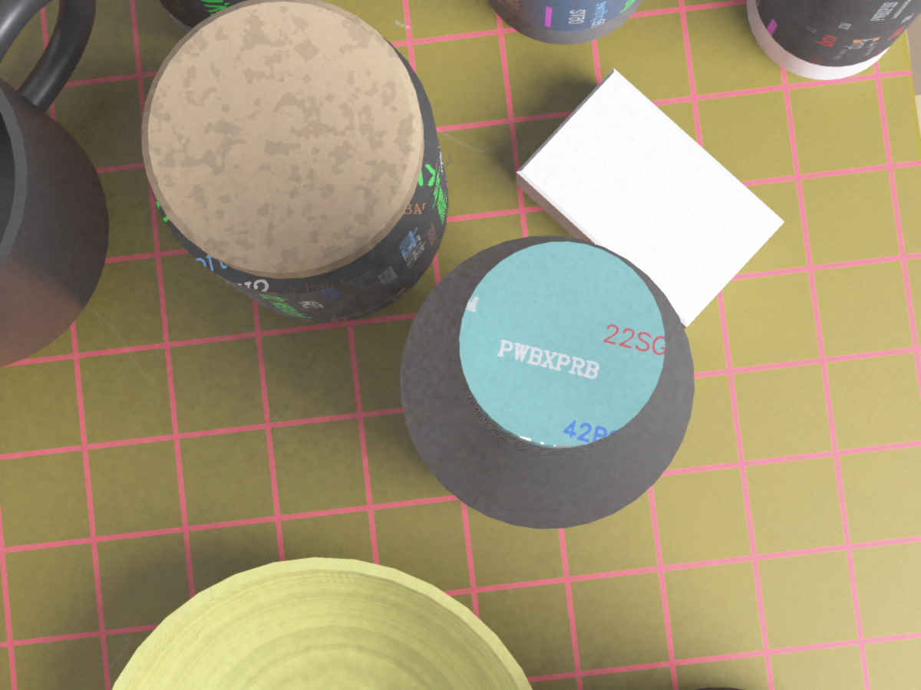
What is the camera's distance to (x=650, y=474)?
319 mm

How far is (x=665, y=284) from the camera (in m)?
0.444

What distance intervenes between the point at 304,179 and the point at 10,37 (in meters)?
0.096

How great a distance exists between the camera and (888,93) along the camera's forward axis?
1.538 feet

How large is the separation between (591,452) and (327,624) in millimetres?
184

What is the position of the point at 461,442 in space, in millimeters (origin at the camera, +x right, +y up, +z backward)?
(0, -18, -302)

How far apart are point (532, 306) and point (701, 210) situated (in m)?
0.220

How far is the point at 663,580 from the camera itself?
1.506 ft

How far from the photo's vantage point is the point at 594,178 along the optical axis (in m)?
0.447

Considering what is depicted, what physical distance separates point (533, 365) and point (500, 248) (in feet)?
0.305

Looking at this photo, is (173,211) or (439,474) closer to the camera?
(439,474)

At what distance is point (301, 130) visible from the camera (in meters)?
0.371

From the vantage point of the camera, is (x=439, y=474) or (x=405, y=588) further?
(x=405, y=588)

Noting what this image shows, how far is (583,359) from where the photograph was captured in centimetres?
23.4

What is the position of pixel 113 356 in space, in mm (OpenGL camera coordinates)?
(-101, -3, -469)

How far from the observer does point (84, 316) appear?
1.543 ft

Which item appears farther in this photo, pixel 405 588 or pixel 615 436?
pixel 405 588
